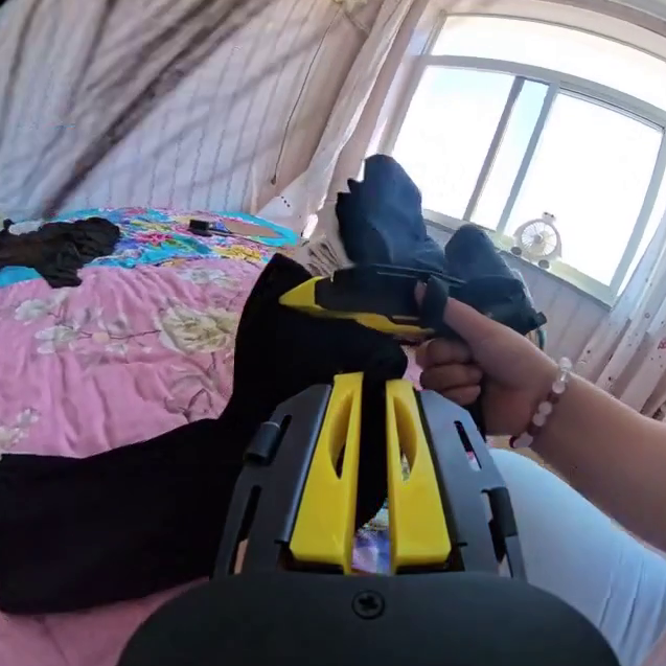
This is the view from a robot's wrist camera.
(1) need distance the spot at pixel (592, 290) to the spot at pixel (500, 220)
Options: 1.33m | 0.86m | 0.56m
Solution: 0.86m
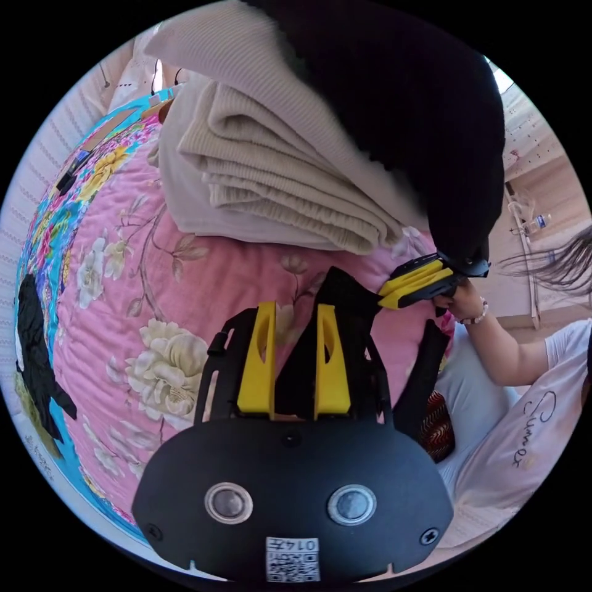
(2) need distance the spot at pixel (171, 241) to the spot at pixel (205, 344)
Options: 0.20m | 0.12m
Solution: 0.20m
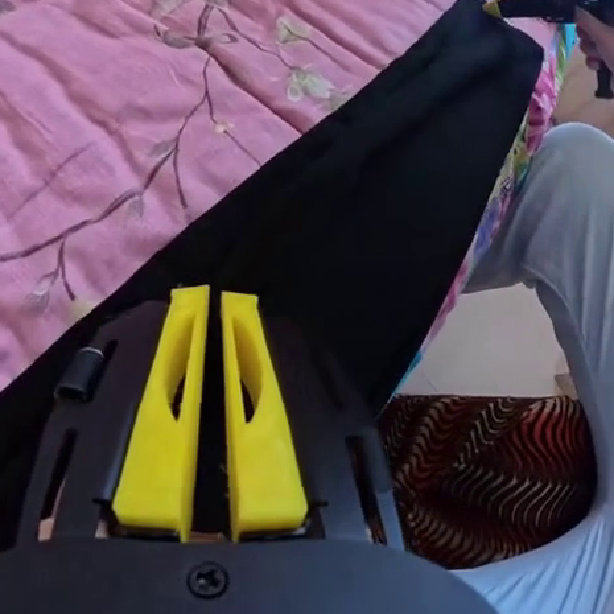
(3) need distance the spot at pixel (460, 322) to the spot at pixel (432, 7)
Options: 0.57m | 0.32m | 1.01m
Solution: 1.01m
